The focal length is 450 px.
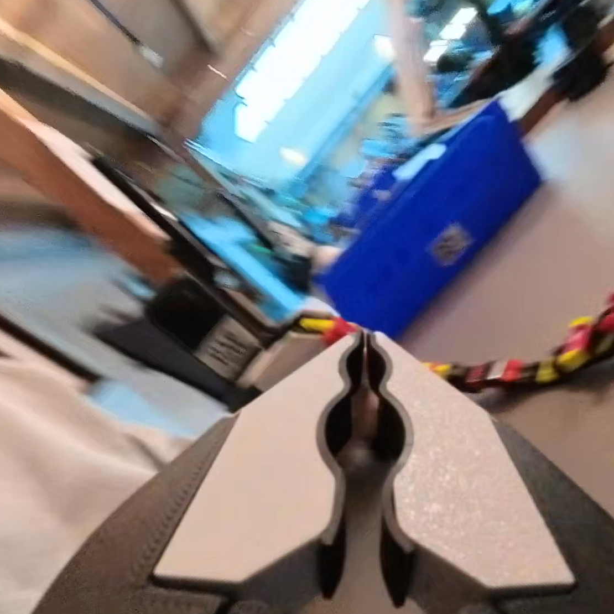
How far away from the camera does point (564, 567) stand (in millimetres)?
56

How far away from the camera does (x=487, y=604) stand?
5.3 centimetres

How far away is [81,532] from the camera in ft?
0.95

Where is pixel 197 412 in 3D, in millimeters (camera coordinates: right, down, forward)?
(-975, 1045, 4230)

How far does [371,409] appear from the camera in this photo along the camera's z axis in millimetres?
295

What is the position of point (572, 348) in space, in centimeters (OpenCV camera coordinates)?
(13.4, 2.2, 20.6)

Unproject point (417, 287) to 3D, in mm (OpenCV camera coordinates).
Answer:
(134, -16, 511)

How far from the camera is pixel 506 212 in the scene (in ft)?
1.65

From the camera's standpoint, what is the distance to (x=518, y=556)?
58mm

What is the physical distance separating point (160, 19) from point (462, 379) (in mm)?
5898

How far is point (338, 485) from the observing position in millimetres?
75

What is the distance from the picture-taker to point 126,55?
5204 millimetres

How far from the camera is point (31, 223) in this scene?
17.045ft
